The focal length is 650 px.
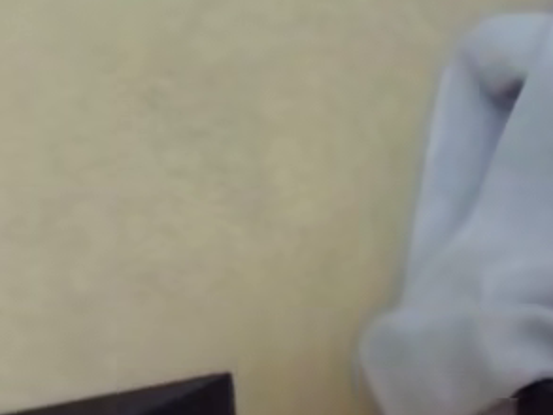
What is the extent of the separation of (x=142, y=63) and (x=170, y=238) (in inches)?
2.07

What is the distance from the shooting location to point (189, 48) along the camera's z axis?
181 millimetres

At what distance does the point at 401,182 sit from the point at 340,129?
0.021 metres

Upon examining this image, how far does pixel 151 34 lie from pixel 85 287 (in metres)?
0.074

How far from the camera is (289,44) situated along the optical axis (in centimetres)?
18.0

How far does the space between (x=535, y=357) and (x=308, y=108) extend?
0.286 feet

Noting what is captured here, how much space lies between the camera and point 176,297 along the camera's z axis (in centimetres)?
15.8

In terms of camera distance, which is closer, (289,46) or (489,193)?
(489,193)

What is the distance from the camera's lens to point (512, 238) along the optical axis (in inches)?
5.62

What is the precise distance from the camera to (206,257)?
16.1cm

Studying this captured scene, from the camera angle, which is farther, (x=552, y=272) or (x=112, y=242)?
(x=112, y=242)

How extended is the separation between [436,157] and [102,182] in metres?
0.088

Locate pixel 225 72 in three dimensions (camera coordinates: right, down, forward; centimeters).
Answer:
(-1.5, -3.7, 17.8)

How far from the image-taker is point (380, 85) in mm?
175

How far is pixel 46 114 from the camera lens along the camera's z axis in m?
0.176

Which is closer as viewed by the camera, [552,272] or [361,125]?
[552,272]

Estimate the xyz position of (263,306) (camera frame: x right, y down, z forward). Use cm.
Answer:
(-0.3, 2.4, 15.6)

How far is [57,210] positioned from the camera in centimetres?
16.6

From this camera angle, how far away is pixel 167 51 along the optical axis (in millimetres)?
180

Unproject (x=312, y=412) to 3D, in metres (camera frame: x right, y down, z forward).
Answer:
(0.008, 0.048, 0.148)
